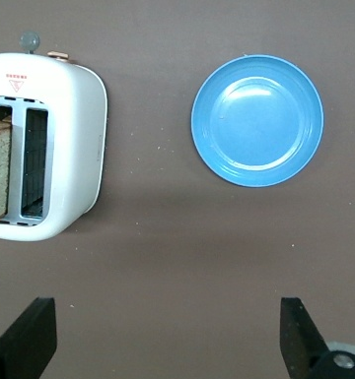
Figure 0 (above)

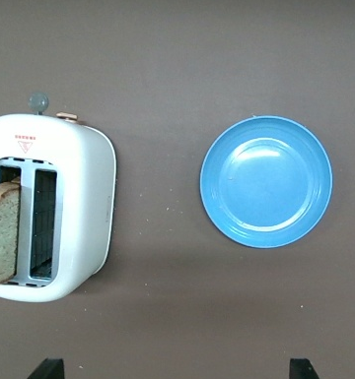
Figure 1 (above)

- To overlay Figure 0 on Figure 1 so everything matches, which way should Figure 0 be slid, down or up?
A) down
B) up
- A
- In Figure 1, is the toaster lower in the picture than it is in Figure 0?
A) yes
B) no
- A
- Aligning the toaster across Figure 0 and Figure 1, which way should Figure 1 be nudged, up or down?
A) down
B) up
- B
